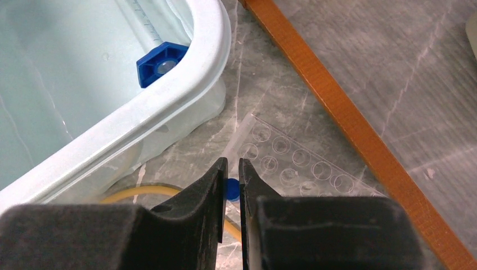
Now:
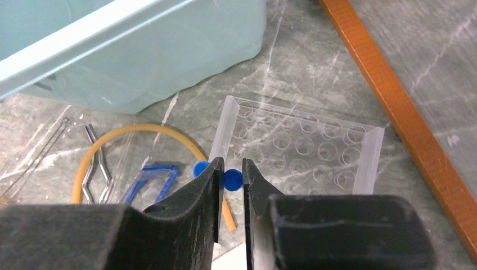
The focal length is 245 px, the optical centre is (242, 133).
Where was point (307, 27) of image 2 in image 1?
[270, 71]
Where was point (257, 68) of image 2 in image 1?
[224, 123]
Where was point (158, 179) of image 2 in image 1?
hidden
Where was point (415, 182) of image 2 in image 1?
hidden
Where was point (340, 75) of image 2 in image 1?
[311, 120]
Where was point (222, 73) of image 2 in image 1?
[188, 134]
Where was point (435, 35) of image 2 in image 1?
[397, 66]
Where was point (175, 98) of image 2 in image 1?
[143, 168]
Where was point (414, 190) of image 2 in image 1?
hidden
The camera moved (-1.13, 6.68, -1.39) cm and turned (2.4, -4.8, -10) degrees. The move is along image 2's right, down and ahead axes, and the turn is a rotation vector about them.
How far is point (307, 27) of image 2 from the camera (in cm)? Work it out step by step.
In image 1: (270, 71)
Lens distortion: small
Without the rotation = (270, 71) rotated by (-2.4, 4.8, 10) degrees = (300, 89)
Shift in y = 89 - 27 = 62 px
Pixels from centre = 89 - 133 = -44 px
Depth = (focal length * move down - pixels from centre * move ahead) / shift = (245 * 6.68 - (-44) * (-1.39)) / 62 = (1636.6 - 61.16) / 62 = 1575.44 / 62 = 25.4 cm
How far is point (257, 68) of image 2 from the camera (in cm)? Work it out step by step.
In image 1: (224, 123)
Lens distortion: small
Without the rotation = (224, 123) rotated by (-2.4, 4.8, 10) degrees = (246, 132)
Shift in y = 132 - 68 = 64 px
Pixels from centre = 132 - 133 = -1 px
Depth = (focal length * move down - pixels from centre * move ahead) / shift = (245 * 6.68 - (-1) * (-1.39)) / 64 = (1636.6 - 1.39) / 64 = 1635.21 / 64 = 25.6 cm
